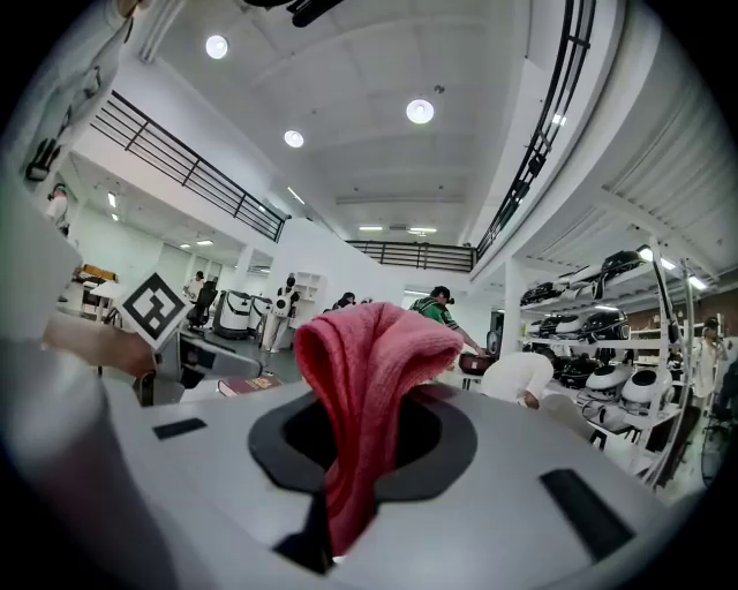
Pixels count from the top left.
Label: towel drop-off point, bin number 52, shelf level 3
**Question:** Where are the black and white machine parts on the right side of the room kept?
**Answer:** They are on the white shelves.

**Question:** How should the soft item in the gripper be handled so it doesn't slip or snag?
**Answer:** Grip a bunched fold and lift gently

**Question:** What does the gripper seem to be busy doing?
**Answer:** Holding up a pink cloth

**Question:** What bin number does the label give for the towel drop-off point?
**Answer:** Bin number 52

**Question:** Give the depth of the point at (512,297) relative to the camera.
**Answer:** 214 cm.

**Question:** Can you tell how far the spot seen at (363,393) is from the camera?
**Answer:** 7 cm.

